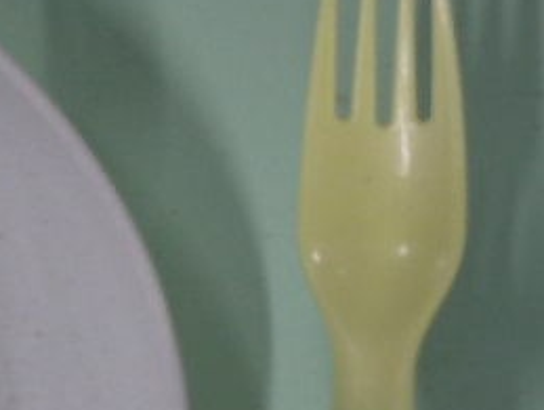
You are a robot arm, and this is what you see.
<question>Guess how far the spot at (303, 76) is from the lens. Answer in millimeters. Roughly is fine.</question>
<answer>200</answer>
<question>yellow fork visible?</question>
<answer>yep</answer>
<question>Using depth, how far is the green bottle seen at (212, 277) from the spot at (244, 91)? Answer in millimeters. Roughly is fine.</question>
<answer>not in view</answer>
